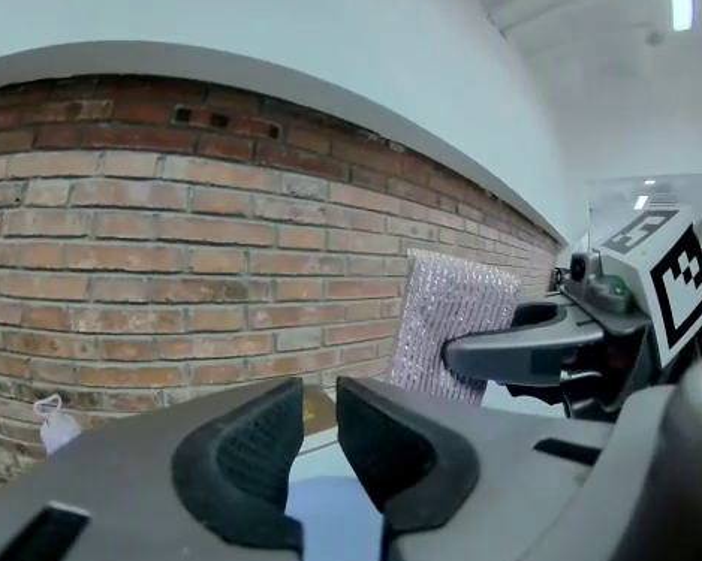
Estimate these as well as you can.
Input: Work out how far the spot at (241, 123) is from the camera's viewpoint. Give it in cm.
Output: 38.4 cm.
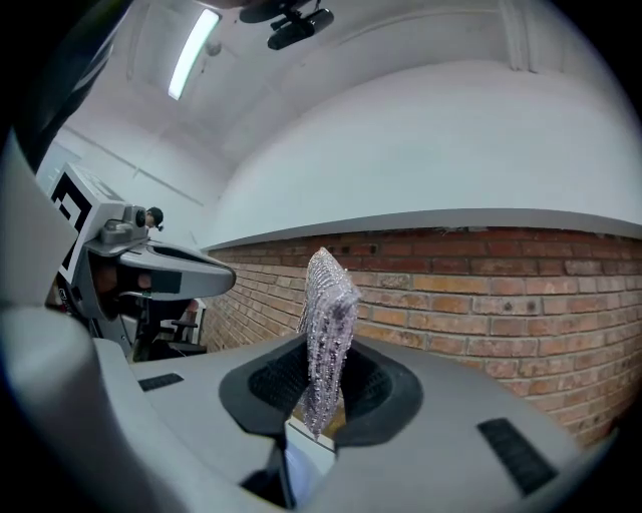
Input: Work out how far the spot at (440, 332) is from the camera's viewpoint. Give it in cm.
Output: 35.8 cm.
